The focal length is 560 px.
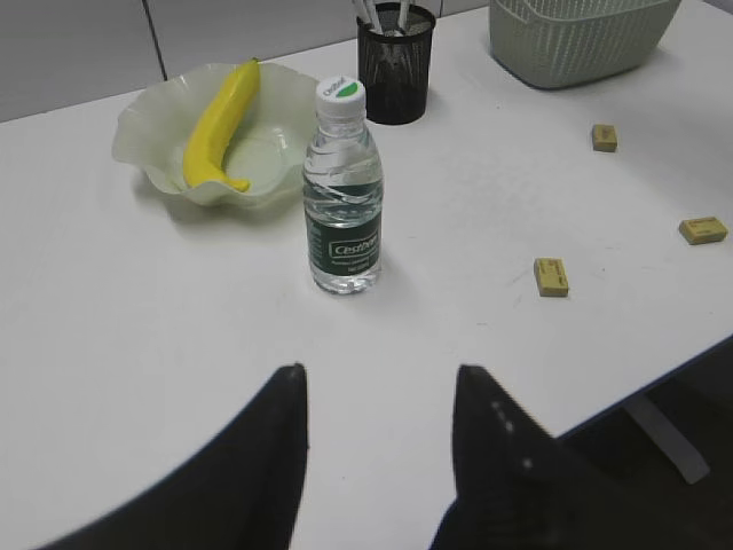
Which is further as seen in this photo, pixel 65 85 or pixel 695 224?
pixel 65 85

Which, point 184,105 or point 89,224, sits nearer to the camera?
point 89,224

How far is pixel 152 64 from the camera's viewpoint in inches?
26.26

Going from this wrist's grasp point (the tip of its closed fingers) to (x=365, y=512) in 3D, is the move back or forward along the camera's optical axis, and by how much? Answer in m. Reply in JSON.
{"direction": "forward", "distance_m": 0.222}

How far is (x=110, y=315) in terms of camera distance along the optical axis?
1.457 feet

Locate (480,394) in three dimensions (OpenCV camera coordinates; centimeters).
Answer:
(2.0, 2.5, 10.2)

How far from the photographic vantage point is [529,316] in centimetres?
44.4

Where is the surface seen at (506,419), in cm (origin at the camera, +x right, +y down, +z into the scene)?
(2.3, 2.7, 9.3)

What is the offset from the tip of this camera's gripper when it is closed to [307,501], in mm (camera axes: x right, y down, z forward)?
(-39, 120, 227)

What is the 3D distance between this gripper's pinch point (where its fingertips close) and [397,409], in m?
0.280

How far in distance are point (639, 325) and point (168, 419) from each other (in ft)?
1.162

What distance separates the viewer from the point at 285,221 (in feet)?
1.703

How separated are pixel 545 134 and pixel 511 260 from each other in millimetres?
200

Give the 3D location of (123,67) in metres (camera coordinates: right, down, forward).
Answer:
(-0.281, -0.214, 0.653)

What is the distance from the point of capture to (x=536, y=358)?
419 mm

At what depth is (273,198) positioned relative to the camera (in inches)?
20.43

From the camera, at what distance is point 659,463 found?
104.0cm

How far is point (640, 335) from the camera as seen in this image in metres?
0.434

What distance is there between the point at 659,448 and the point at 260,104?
3.085ft

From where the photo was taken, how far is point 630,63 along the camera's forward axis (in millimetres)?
683

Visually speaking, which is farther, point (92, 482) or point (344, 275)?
point (344, 275)

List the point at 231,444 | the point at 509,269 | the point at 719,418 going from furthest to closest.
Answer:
the point at 719,418
the point at 509,269
the point at 231,444

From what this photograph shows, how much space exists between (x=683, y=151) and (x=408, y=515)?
0.475m

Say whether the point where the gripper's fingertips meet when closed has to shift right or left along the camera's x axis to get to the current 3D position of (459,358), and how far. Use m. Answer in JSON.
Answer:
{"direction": "right", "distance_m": 0.066}

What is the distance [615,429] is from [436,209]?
2.576 feet

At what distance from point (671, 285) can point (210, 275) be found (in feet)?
1.254

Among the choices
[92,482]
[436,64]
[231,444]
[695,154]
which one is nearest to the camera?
[231,444]
